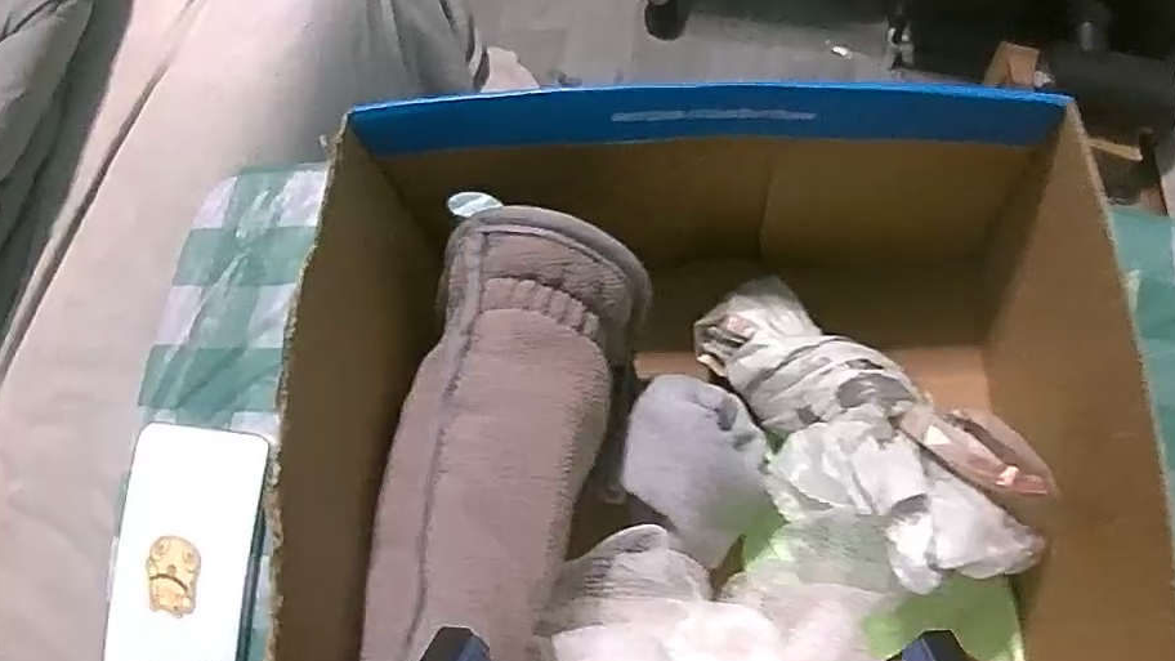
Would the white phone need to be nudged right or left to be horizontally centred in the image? right
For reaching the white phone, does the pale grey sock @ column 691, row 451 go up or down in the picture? down
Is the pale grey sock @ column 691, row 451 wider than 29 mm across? yes
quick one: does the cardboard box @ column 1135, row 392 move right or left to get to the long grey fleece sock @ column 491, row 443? left
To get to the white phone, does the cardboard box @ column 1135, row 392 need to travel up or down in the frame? down
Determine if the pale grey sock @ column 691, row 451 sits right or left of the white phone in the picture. right
